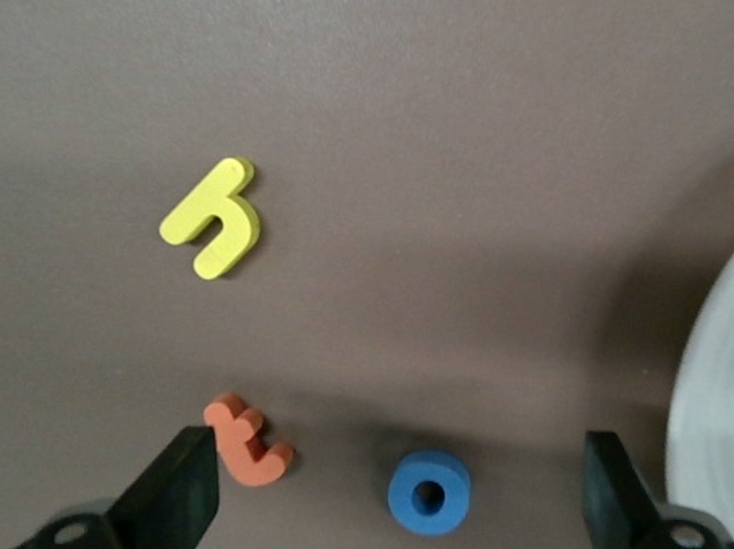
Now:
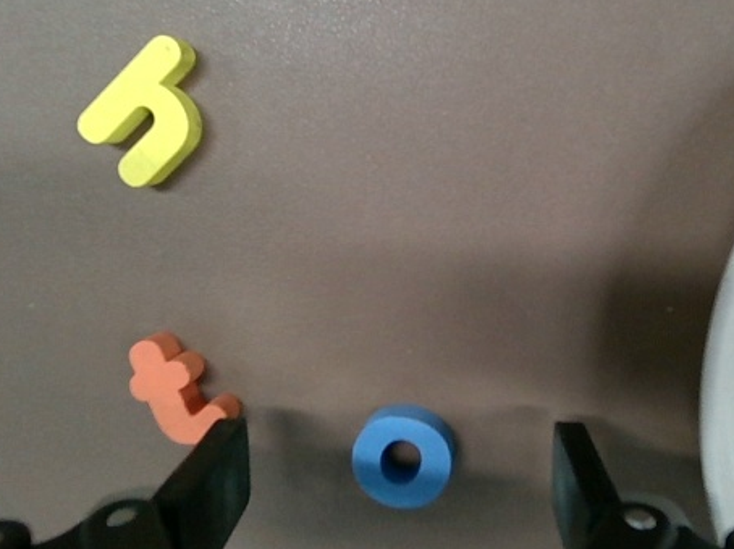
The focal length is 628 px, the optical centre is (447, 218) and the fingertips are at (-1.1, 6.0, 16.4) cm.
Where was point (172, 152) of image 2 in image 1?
[237, 250]
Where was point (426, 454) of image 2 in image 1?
[448, 490]
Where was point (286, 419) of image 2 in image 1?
[334, 464]
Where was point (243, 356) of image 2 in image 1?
[296, 412]
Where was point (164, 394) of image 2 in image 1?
[232, 446]
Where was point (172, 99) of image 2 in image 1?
[236, 208]
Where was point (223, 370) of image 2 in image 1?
[280, 424]
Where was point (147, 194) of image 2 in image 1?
[217, 284]
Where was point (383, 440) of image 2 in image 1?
[413, 480]
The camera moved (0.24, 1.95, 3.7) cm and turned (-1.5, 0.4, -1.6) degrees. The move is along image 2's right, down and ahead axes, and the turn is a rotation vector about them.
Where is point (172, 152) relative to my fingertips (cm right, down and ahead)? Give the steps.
Match in image 1: (237, 250)
Lens distortion: small
Without the rotation = (237, 250) rotated by (1.5, -0.4, 1.6) degrees = (232, 228)
Parallax in y = 228 - 152 = 76 px
Pixels from centre = 228 - 218 = 10 px
Depth = (focal length * move down - pixels from centre * move ahead) / parallax = (628 * 1.95 - 10 * 3.7) / 76 = (1224.6 - 37) / 76 = 1187.6 / 76 = 15.6 cm
Right of the camera = (x - centre x) * depth / focal length = (172 - 447) * 15.6 / 628 = -6.8 cm
Down from the camera = (y - centre y) * depth / focal length = (152 - 218) * 15.6 / 628 = -1.6 cm
From the fingertips = (right, down, depth) - fingertips = (-6.8, -1.6, 15.6) - (-1.1, 6.0, 16.4) = (-5.7, -7.6, -0.8) cm
Between the fingers? no
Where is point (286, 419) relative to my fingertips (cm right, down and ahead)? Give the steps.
Match in image 1: (334, 464)
Lens distortion: small
Without the rotation = (334, 464) rotated by (1.5, -0.4, 1.6) degrees = (324, 442)
Parallax in x = 324 - 286 = 38 px
Pixels from centre = 324 - 447 = -123 px
Depth = (focal length * move right - pixels from centre * move ahead) / parallax = (628 * 0.24 - (-123) * 3.7) / 38 = (150.72 - (-455.1)) / 38 = 605.82 / 38 = 15.9 cm
Right of the camera = (x - centre x) * depth / focal length = (286 - 447) * 15.9 / 628 = -4.1 cm
Down from the camera = (y - centre y) * depth / focal length = (419 - 218) * 15.9 / 628 = 5.1 cm
From the fingertips = (right, down, depth) - fingertips = (-4.1, 5.1, 15.9) - (-1.1, 6.0, 16.4) = (-3.0, -0.9, -0.5) cm
Between the fingers? maybe
